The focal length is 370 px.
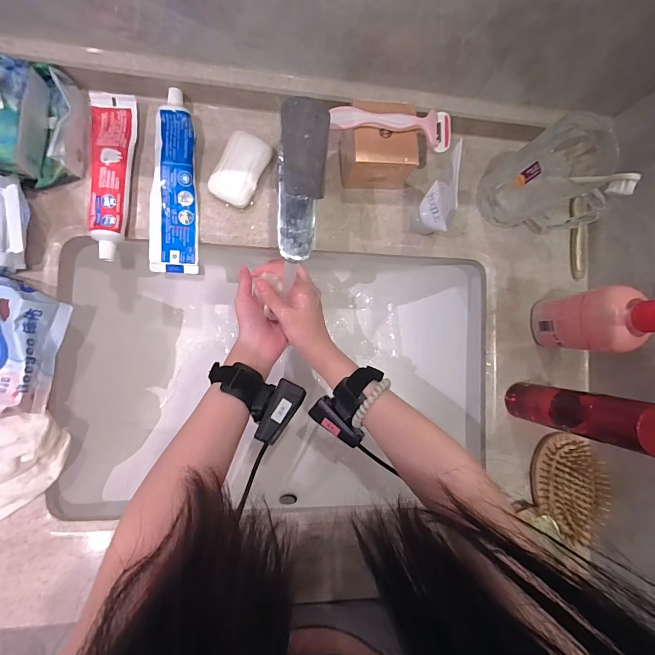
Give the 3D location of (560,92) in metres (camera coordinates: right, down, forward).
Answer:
(0.270, -0.272, 0.428)

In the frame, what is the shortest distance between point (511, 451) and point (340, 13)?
1.687 ft

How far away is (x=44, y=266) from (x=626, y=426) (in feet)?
1.96

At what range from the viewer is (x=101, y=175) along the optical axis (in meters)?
0.39

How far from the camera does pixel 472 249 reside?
1.582 ft

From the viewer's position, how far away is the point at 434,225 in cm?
42.9

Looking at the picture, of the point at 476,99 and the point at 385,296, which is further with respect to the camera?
the point at 385,296

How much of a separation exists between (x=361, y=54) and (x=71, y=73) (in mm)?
306

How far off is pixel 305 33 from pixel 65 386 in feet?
1.52

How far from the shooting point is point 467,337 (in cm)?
53.7

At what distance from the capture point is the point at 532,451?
1.566ft

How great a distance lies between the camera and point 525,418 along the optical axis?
0.47 metres

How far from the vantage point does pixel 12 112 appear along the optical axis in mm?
345

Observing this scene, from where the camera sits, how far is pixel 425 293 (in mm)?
587

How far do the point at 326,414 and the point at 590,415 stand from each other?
0.903 ft

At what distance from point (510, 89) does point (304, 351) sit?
385 mm

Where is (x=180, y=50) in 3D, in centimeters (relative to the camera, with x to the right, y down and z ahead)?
(-15.1, -28.5, 38.0)

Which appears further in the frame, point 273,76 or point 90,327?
point 90,327

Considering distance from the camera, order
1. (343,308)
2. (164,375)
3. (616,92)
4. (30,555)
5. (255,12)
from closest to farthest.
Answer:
1. (255,12)
2. (30,555)
3. (616,92)
4. (164,375)
5. (343,308)

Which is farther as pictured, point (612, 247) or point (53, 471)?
point (612, 247)

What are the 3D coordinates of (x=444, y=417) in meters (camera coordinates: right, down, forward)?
(0.176, 0.136, 0.559)

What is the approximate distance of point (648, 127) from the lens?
0.43 meters

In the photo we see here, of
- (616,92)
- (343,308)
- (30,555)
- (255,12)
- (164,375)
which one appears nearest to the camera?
(255,12)
